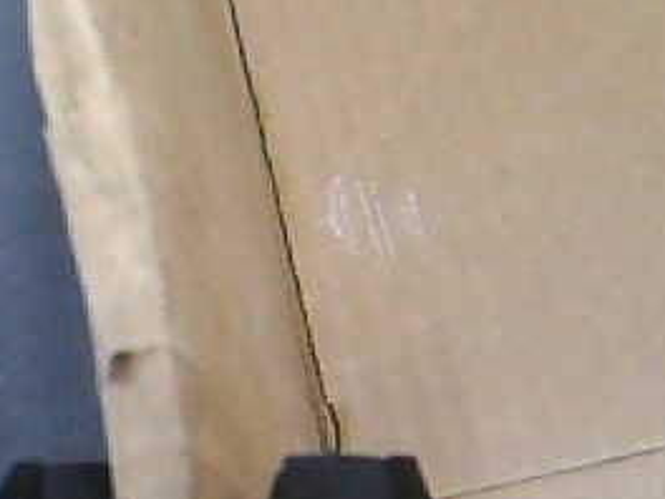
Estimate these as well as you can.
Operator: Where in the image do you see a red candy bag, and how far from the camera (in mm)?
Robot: I can't spot any red candy bag.
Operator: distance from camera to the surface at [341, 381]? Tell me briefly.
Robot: Relative to the camera, the surface at [341, 381] sits at a depth of 294 millimeters.
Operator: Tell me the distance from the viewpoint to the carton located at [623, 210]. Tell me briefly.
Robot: Measured from the camera, the carton located at [623, 210] is 309 millimeters away.
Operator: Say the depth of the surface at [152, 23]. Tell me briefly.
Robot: The depth of the surface at [152, 23] is 144 millimeters.
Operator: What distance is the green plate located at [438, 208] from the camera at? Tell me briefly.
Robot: I can't see the green plate here.
